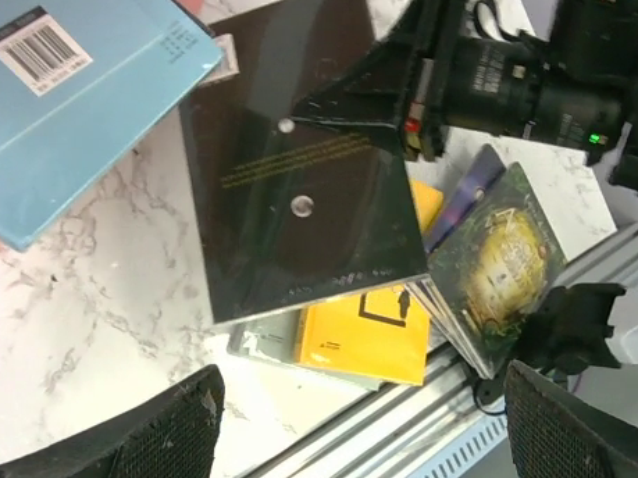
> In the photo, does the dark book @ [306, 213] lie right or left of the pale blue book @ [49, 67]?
right
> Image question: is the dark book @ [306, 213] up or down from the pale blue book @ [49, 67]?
down
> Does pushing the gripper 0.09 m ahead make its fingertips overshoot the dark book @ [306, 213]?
no
